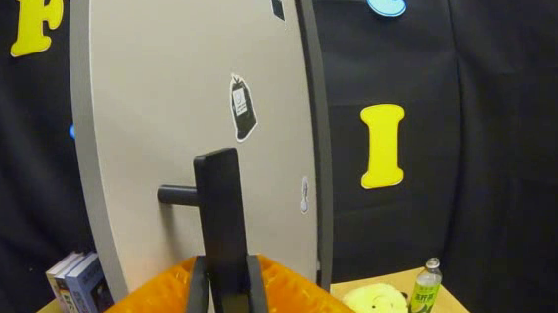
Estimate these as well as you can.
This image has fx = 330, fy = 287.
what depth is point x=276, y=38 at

Around 32.1 centimetres

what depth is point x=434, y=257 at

Around 115.3 centimetres

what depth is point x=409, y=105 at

Around 103.9 centimetres

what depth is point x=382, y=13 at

Around 97.7 centimetres

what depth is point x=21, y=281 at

Around 85.1 centimetres

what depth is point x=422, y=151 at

Around 107.0 centimetres

